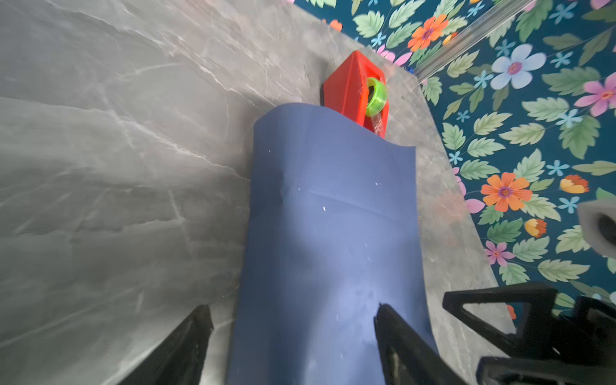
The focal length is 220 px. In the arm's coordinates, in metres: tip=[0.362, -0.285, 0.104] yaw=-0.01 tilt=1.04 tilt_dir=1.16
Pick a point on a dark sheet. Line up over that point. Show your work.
Dark sheet: pixel (332, 260)
Going straight down, the gripper lands at: (266, 317)
Error right in the picture ~ 0.032 m
Error up in the picture ~ 0.028 m
Picture right, in the arm's axes = (cos(yaw), sin(yaw)) = (cos(-0.01), sin(-0.01)) = (1.000, -0.010)
Picture up, in the arm's axes = (-sin(yaw), cos(yaw)) = (0.010, 1.000)
Move = error right * picture right + error up * picture up = 0.032 * (1.000, -0.010) + 0.028 * (0.010, 1.000) = (0.032, 0.028) m
Target = tip + move = (0.362, -0.285) + (0.032, 0.028) = (0.394, -0.257) m
Length of the move = sqrt(0.032**2 + 0.028**2) = 0.043 m
Lined up to begin with (within 0.02 m)? 0.043 >= 0.02, so no
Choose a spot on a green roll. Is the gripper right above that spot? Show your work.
Green roll: pixel (377, 97)
Going straight down, the gripper lands at: (266, 317)
Error right in the picture ~ 0.120 m
Error up in the picture ~ 0.208 m
Picture right, in the arm's axes = (cos(yaw), sin(yaw)) = (cos(-0.01), sin(-0.01)) = (1.000, -0.010)
Picture up, in the arm's axes = (-sin(yaw), cos(yaw)) = (0.010, 1.000)
Move = error right * picture right + error up * picture up = 0.120 * (1.000, -0.010) + 0.208 * (0.010, 1.000) = (0.122, 0.207) m
Target = tip + move = (0.362, -0.285) + (0.122, 0.207) = (0.484, -0.078) m
Length of the move = sqrt(0.122**2 + 0.207**2) = 0.240 m
Lined up (within 0.02 m)? 0.240 >= 0.02, so no
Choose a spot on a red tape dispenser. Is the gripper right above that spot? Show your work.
Red tape dispenser: pixel (354, 91)
Going straight down, the gripper lands at: (266, 317)
Error right in the picture ~ 0.100 m
Error up in the picture ~ 0.218 m
Picture right, in the arm's axes = (cos(yaw), sin(yaw)) = (cos(-0.01), sin(-0.01)) = (1.000, -0.010)
Picture up, in the arm's axes = (-sin(yaw), cos(yaw)) = (0.010, 1.000)
Move = error right * picture right + error up * picture up = 0.100 * (1.000, -0.010) + 0.218 * (0.010, 1.000) = (0.102, 0.217) m
Target = tip + move = (0.362, -0.285) + (0.102, 0.217) = (0.464, -0.068) m
Length of the move = sqrt(0.102**2 + 0.217**2) = 0.240 m
Lined up (within 0.02 m)? 0.240 >= 0.02, so no
